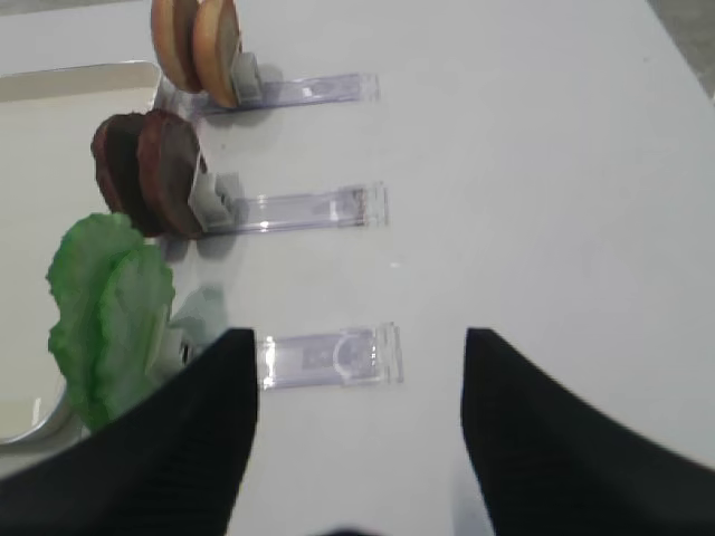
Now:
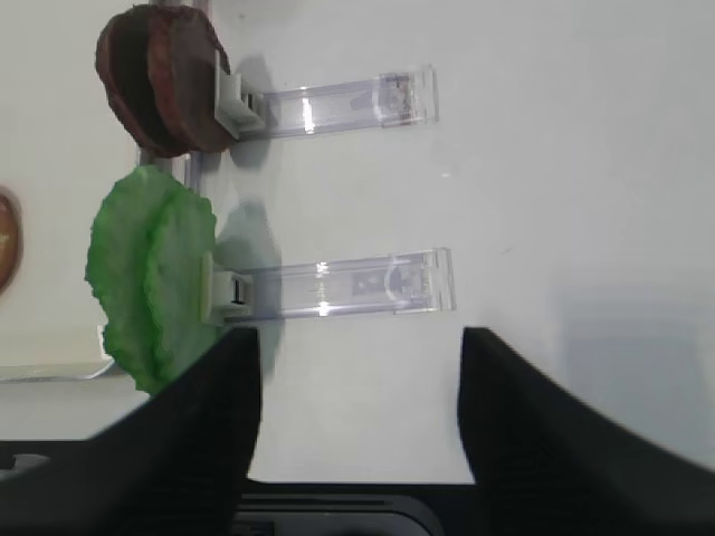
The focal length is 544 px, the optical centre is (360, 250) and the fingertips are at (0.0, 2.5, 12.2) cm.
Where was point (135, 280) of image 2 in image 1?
[92, 296]
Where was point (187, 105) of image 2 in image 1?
[166, 181]
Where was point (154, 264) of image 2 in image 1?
[113, 285]
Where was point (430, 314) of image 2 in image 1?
[378, 385]
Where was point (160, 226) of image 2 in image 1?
[124, 258]
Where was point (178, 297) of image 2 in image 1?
[128, 329]
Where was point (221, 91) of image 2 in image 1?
[197, 183]
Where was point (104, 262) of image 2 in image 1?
[68, 267]
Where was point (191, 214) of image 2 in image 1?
[154, 271]
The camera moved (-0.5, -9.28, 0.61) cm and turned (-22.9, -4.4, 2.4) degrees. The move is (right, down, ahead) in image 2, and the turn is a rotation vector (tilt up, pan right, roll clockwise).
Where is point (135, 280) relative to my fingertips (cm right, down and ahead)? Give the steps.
Match in image 1: (92, 296)
Lens distortion: small
With the camera's turn undone = (92, 296) rotated by (22.9, 4.4, -2.4) degrees = (130, 86)
Parallax in y = 86 - 280 = -194 px
Pixels from centre = 86 - 250 = -164 px
Depth = (focal length * move down - pixels from centre * move ahead) / parallax = (544 * (-9.28) - (-164) * 0.61) / (-194) = (-5048.32 - (-100.04)) / (-194) = -4948.28 / (-194) = 25.5 cm
Right of the camera = (x - centre x) * depth / focal length = (135 - 360) * 25.5 / 544 = -10.5 cm
Down from the camera = (y - centre y) * depth / focal length = (280 - 250) * 25.5 / 544 = 1.4 cm
From the fingertips = (right, down, depth) - fingertips = (-10.5, 1.4, 25.5) - (0.0, 2.5, 12.2) = (-10.5, -1.1, 13.3) cm
Between the fingers? no
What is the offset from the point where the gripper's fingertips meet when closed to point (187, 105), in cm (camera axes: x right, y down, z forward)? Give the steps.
Match in image 1: (166, 181)
Lens distortion: small
With the camera's turn undone = (166, 181) rotated by (22.9, 4.4, -2.4) degrees = (181, -51)
Parallax in y = -51 - 105 = -156 px
Pixels from centre = -51 - 250 = -301 px
Depth = (focal length * move down - pixels from centre * move ahead) / parallax = (544 * (-9.28) - (-301) * 0.61) / (-156) = (-5048.32 - (-183.61)) / (-156) = -4864.71 / (-156) = 31.2 cm
Right of the camera = (x - centre x) * depth / focal length = (187 - 360) * 31.2 / 544 = -9.9 cm
Down from the camera = (y - centre y) * depth / focal length = (105 - 250) * 31.2 / 544 = -8.3 cm
From the fingertips = (right, down, depth) - fingertips = (-9.9, -8.3, 31.2) - (0.0, 2.5, 12.2) = (-9.9, -10.8, 19.0) cm
Between the fingers? no
